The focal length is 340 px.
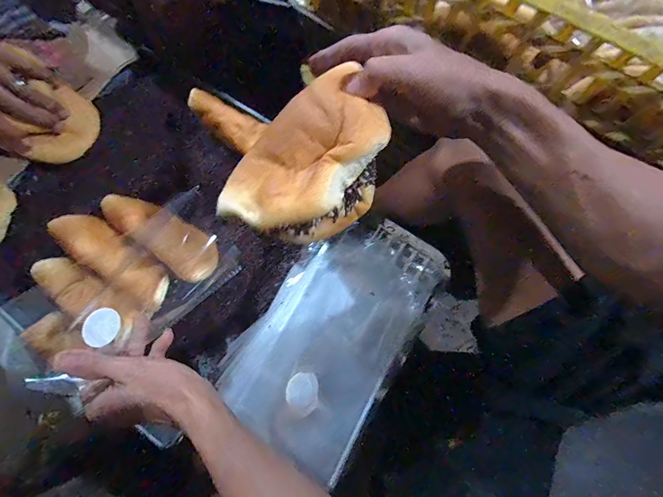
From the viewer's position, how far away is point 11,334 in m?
0.44

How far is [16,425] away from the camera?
38.9 centimetres

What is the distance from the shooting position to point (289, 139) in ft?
0.84

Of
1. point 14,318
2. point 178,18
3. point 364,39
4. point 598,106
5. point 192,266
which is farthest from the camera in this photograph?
point 178,18

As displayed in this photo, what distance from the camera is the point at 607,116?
0.31 meters

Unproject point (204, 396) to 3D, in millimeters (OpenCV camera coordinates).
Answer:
(-113, 131, 303)

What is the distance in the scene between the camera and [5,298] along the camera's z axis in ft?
1.56

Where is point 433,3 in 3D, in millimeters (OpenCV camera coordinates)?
(97, -233, 325)

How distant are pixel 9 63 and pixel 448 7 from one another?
1.749 feet

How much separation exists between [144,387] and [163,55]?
547 mm

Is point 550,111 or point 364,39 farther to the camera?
point 364,39

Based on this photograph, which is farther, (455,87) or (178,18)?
(178,18)

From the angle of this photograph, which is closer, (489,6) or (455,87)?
(455,87)

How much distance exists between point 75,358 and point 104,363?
21 millimetres

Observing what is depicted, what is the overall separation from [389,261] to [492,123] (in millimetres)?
292

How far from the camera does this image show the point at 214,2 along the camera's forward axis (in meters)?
0.54

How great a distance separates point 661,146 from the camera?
307 millimetres

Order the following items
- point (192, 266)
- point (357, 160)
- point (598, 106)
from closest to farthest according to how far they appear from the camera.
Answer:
point (357, 160), point (598, 106), point (192, 266)

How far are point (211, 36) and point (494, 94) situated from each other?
1.716 feet

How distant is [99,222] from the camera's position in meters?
0.44

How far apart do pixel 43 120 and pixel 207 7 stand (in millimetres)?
299

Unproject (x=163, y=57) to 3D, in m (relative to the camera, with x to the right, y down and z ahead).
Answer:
(-0.286, -0.325, 0.583)

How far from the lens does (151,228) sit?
43.6 centimetres
